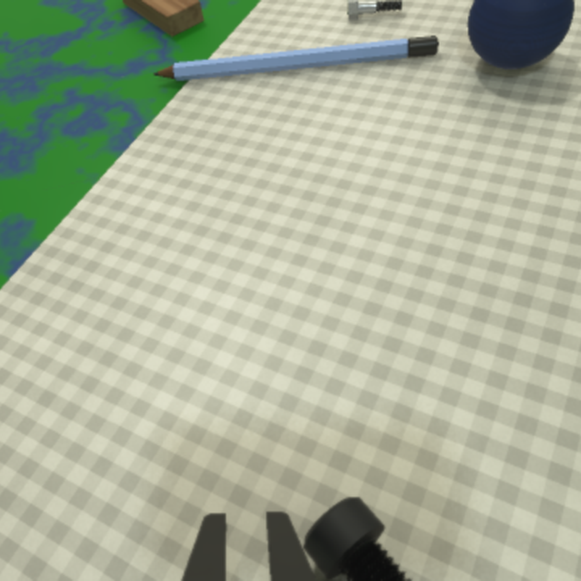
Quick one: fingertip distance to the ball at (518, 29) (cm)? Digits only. 21.0
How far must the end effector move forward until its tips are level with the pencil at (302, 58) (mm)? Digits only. 182
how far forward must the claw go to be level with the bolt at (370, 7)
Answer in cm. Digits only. 21.0
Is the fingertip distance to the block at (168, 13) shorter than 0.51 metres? yes
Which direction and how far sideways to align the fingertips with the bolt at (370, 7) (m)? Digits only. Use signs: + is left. -0.066
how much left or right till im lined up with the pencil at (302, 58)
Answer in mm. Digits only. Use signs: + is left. -30
